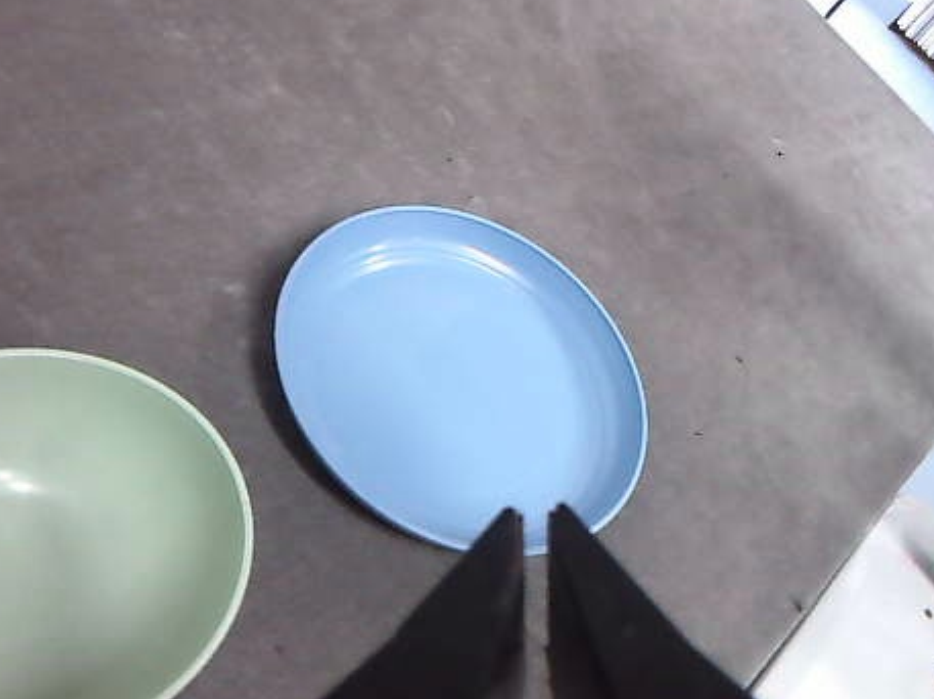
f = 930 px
- the blue plate seen at (462, 381) depth along approach from the gripper tips: 33 centimeters
- the green bowl seen at (62, 505) forward offset from fingertips along the gripper's axis: 20 centimeters
- L/R offset from the fingertips to the green bowl seen at (62, 505): left 18 centimeters
